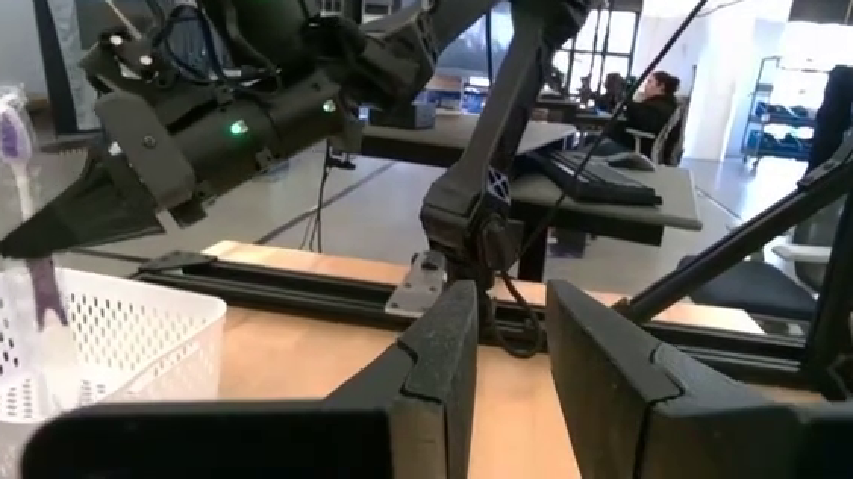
From the fingertips, how far forward (along the gripper axis) is the blue-and-white toothbrush? A rough figure will do. Answer: 16 centimetres.
Q: lateral offset of the blue-and-white toothbrush from the end effector's fingertips. A rough figure will do. Answer: Left by 26 centimetres.
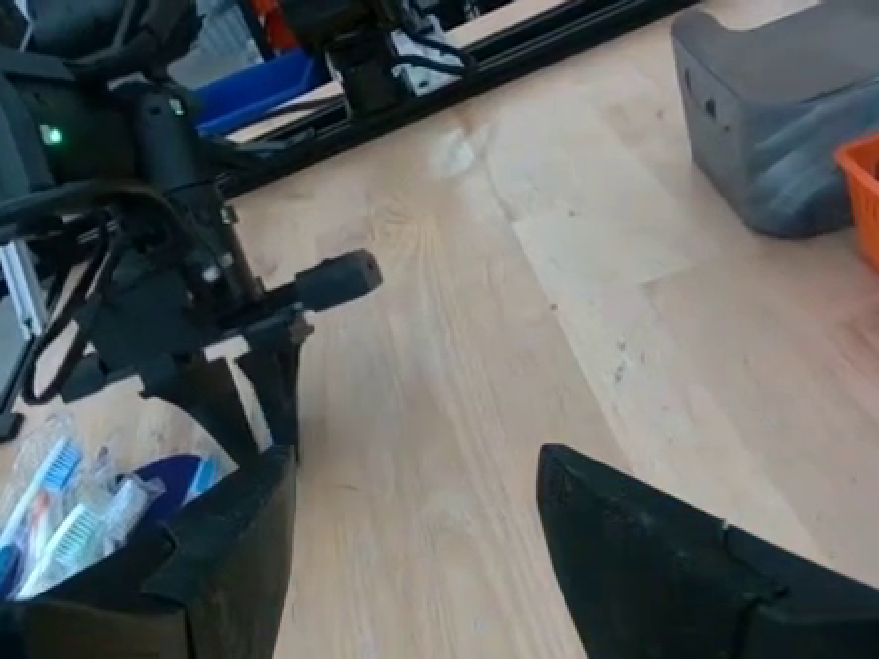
From the fingertips, how far forward (along the gripper axis) is the toothbrush at (x=60, y=465)? A rough figure will do. Answer: 21 centimetres.
Q: lateral offset of the toothbrush at (x=60, y=465) from the end effector's fingertips. A rough figure will do. Answer: Left by 17 centimetres.
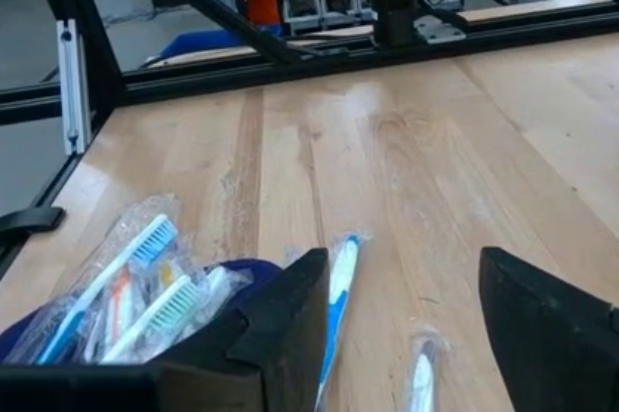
From the fingertips, how far forward (along the gripper axis) is the toothbrush at (x=148, y=243)? A rough figure will do. Answer: 14 centimetres.
Q: lateral offset of the toothbrush at (x=148, y=243) from the end effector's fingertips. A rough figure will do. Answer: Left by 13 centimetres.
